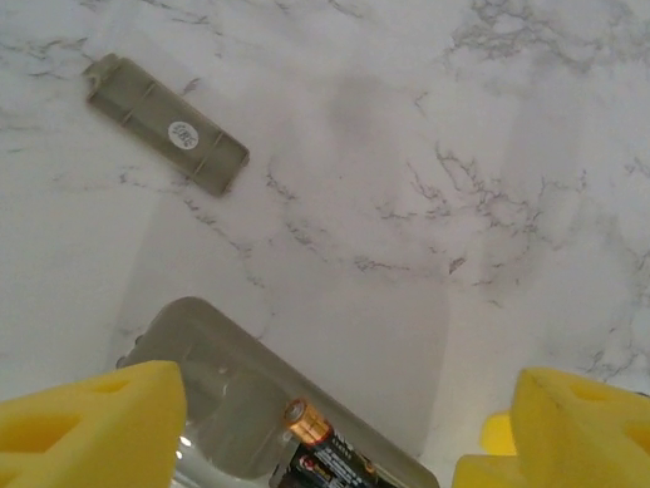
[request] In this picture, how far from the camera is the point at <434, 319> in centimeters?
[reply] 23.1 centimeters
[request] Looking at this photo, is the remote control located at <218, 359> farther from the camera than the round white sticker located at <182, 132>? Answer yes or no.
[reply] No
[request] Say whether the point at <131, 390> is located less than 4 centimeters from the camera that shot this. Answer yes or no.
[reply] No
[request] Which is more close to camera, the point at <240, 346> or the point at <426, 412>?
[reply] The point at <240, 346>
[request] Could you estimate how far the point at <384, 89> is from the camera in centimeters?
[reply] 24.4 centimeters
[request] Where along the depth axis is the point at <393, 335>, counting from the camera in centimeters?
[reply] 21.6 centimeters
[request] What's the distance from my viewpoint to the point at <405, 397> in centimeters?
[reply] 21.3 centimeters
